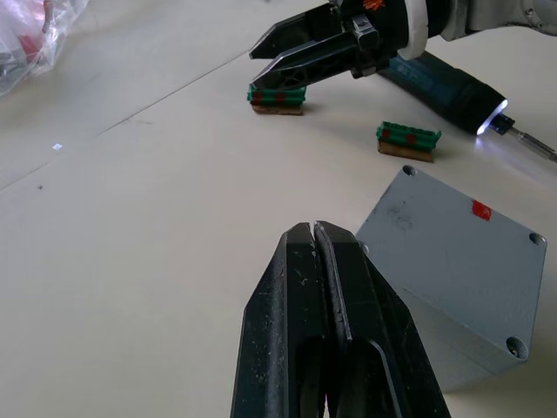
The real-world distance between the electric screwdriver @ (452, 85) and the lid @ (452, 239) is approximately twenty centimetres.
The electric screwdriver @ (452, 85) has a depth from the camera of twenty-nine centimetres.
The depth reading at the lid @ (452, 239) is fifteen centimetres.
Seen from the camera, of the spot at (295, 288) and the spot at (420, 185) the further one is the spot at (420, 185).
